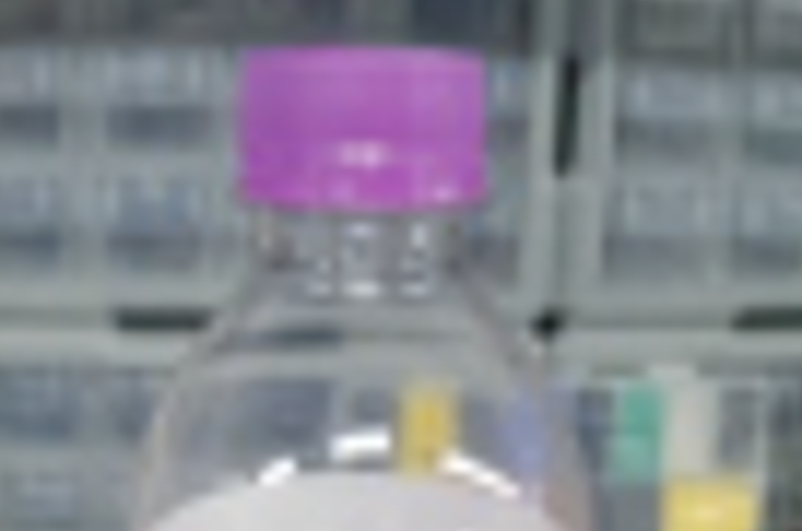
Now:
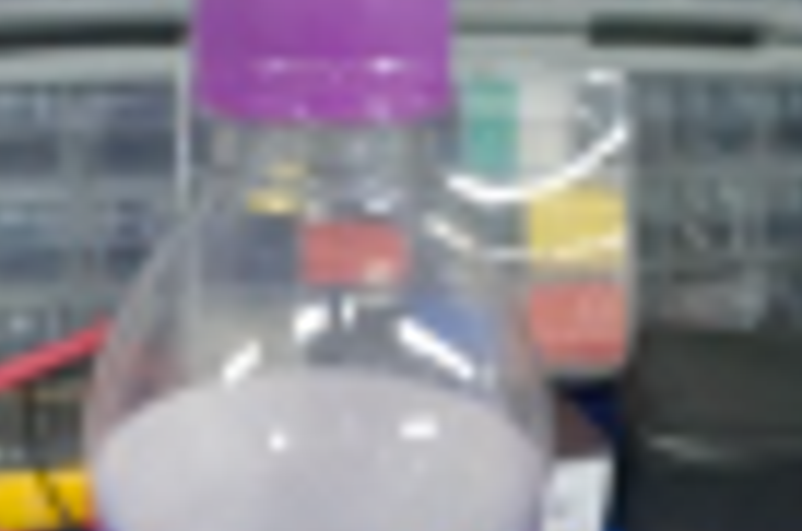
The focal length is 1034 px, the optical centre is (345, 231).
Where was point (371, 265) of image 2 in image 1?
moved
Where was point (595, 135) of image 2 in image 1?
[738, 442]
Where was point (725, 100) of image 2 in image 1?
out of view
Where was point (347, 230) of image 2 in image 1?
moved
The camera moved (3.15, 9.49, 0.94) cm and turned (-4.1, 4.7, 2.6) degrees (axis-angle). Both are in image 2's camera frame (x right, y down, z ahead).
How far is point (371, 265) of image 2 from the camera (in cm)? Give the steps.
In image 1: it moved, so can't triangulate
Depth ≈ 10.6 cm
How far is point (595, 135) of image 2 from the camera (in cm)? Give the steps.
In image 1: (738, 442)
Lens distortion: too large to triangulate
Depth ≈ 44.1 cm
